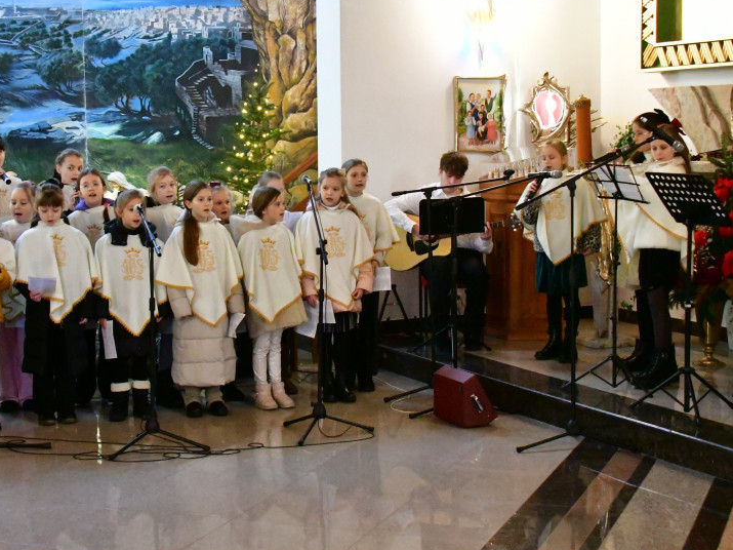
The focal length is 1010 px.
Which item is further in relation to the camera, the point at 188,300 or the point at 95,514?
the point at 188,300

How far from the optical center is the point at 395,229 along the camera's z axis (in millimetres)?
7647

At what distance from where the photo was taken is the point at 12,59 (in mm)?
11364

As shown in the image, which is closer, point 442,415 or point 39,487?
point 39,487

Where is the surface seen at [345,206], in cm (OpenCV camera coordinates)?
(-14, -46, 678)

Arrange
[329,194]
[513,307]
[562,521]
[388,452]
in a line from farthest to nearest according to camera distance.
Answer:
1. [513,307]
2. [329,194]
3. [388,452]
4. [562,521]

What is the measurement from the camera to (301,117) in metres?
12.0

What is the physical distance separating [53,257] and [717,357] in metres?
4.57

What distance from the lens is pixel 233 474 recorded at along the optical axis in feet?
17.1

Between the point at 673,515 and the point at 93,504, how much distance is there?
2.68 m

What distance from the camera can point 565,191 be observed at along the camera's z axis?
7.14m

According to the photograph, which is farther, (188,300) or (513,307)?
(513,307)

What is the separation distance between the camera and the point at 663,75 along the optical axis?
8.47 m

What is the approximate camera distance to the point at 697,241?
6799 millimetres

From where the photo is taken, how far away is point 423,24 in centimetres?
856

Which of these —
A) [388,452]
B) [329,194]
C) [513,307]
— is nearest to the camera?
[388,452]

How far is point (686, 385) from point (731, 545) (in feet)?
4.69

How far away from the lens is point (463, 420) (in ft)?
20.0

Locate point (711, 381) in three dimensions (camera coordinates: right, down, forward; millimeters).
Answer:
(2183, 670, 6494)

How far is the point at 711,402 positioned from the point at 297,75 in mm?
7328

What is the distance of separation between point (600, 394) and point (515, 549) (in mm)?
2085

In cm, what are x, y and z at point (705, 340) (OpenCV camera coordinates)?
(234, 45, 708)

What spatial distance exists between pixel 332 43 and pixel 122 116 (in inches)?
164
